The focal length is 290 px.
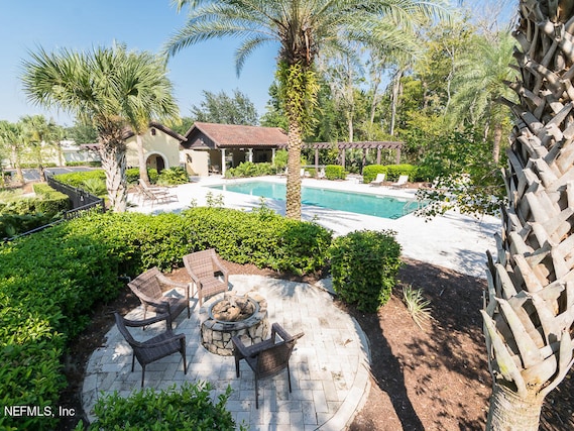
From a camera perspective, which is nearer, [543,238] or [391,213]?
[543,238]

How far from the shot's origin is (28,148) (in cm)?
2958

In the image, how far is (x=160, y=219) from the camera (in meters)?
7.56

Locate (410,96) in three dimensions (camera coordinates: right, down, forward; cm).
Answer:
(1473, -1427, 3495)

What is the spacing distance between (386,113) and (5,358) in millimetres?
41934

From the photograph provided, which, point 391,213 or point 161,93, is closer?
point 161,93

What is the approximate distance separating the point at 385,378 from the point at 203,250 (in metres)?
5.00

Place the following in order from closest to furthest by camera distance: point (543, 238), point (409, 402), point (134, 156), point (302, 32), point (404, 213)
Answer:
point (543, 238) < point (409, 402) < point (302, 32) < point (404, 213) < point (134, 156)

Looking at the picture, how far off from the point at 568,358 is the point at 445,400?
11.0 feet

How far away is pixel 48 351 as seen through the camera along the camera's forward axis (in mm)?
3030

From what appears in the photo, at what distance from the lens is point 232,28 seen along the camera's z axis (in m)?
9.48

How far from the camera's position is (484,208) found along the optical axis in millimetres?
4773

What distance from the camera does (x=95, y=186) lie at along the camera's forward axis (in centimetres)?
1733

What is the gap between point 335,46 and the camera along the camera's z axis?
33.6ft

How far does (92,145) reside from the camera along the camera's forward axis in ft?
63.2

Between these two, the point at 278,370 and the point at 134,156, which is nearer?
the point at 278,370

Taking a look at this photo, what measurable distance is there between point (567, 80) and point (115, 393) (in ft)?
12.4

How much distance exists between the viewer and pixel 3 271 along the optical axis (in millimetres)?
4413

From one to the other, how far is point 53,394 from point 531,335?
3.85 metres

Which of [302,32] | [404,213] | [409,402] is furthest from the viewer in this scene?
[404,213]

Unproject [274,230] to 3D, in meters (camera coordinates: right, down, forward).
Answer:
(-0.32, 0.39, 7.46)

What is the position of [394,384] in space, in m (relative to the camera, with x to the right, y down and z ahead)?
(1.63, 2.55, 4.41)

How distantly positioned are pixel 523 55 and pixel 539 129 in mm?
517
